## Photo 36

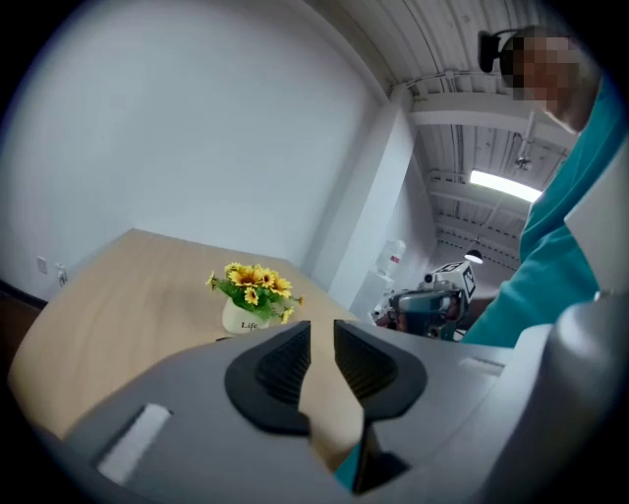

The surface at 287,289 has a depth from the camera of 0.363 m.
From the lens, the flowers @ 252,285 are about 0.288 m away.
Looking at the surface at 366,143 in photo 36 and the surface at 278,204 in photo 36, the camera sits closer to the surface at 278,204 in photo 36.
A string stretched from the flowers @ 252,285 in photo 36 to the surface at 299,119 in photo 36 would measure 1.073 m.
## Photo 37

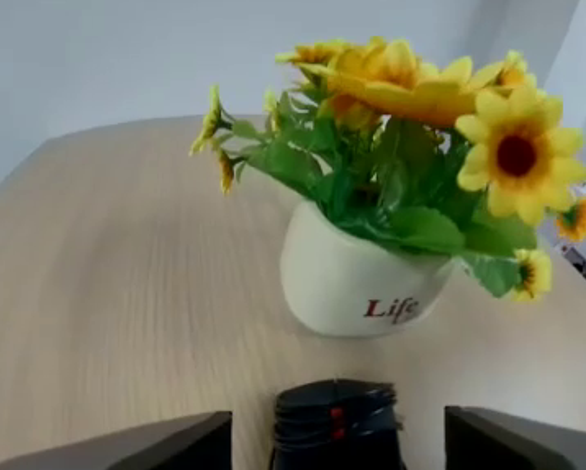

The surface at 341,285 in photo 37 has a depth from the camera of 0.134 m.
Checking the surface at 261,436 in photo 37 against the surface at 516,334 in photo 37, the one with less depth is the surface at 261,436 in photo 37.
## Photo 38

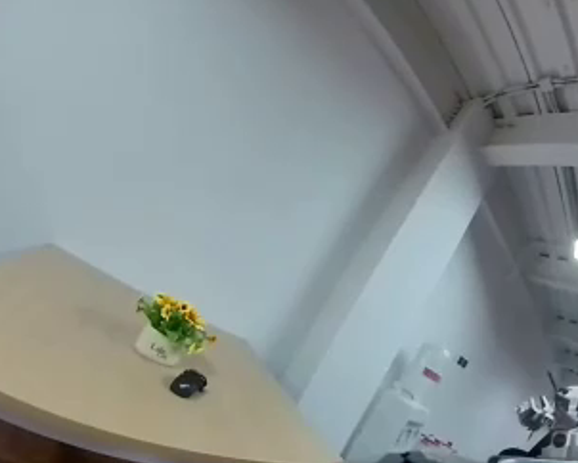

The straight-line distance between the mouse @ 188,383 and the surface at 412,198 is 1.510 m.
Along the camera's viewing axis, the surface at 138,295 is 1.211 m out.
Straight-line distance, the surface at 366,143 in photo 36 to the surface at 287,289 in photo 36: 1.478 m.
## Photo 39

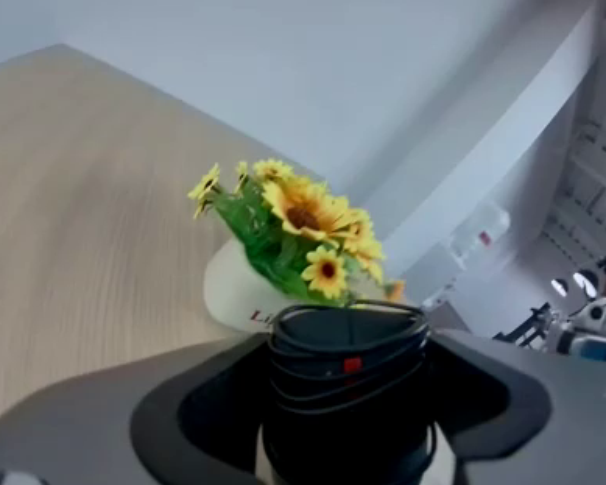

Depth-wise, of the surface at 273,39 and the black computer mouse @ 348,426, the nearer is the black computer mouse @ 348,426.
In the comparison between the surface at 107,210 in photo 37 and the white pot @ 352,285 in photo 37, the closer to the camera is the white pot @ 352,285 in photo 37.
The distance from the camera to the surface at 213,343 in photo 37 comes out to 0.147 m.
